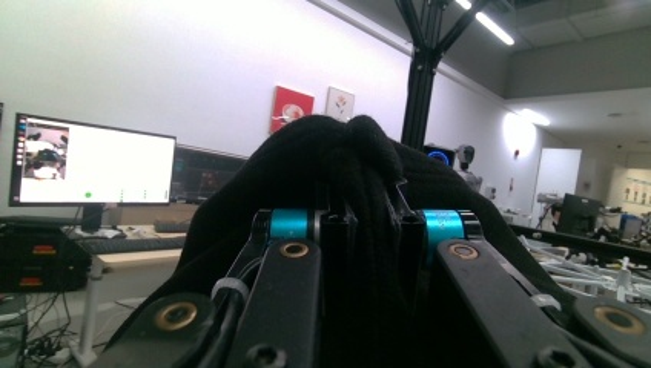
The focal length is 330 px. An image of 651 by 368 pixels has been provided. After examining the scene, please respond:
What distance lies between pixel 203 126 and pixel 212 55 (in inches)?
25.15

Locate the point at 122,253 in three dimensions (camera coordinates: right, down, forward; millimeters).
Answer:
(-823, 282, 1337)

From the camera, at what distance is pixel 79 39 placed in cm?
241.9

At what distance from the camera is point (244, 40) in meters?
3.15

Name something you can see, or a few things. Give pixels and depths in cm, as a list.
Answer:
- lit monitor [92,163]: 145.4 cm

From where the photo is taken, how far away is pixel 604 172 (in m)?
5.95

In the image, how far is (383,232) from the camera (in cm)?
8.6

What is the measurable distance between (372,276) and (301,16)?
3848mm

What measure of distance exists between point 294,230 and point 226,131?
3.23 metres

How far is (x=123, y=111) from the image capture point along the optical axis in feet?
8.62

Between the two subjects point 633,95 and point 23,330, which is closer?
point 23,330

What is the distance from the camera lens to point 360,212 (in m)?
0.09

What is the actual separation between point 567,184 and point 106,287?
7003 mm

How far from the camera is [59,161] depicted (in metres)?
1.36

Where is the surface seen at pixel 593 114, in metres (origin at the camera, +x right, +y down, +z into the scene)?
(4.558, -1.192, 5.628)

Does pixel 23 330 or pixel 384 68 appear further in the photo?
pixel 384 68

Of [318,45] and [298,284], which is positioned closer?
[298,284]

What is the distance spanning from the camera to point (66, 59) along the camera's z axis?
7.849 feet
